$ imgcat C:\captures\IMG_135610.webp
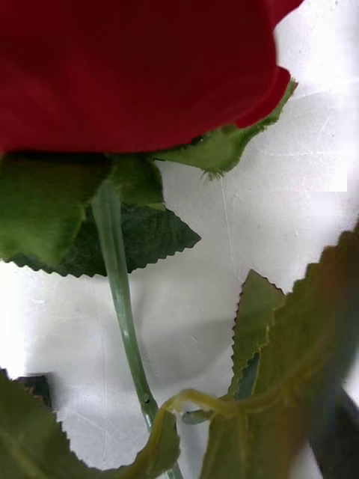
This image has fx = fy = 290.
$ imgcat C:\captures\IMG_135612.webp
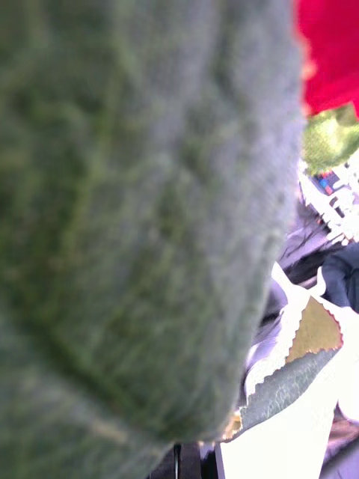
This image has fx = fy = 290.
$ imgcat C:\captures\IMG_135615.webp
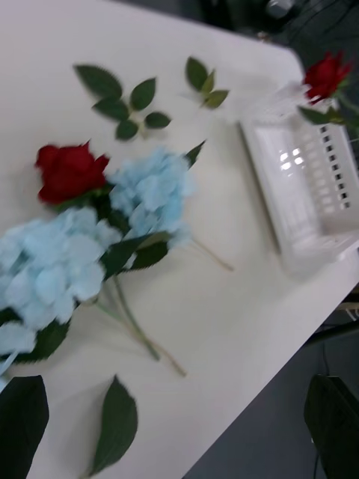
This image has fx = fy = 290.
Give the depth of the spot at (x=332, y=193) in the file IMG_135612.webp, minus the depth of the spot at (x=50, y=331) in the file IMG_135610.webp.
2691 mm
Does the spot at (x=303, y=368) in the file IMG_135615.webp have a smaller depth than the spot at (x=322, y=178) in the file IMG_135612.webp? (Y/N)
Y
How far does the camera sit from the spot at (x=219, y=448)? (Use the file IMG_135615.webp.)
1417 mm
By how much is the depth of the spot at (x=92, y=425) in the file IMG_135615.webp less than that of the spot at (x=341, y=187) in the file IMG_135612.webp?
2434 mm
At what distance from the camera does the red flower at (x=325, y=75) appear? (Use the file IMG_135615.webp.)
551 mm
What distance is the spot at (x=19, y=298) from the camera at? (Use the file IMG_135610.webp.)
95 mm
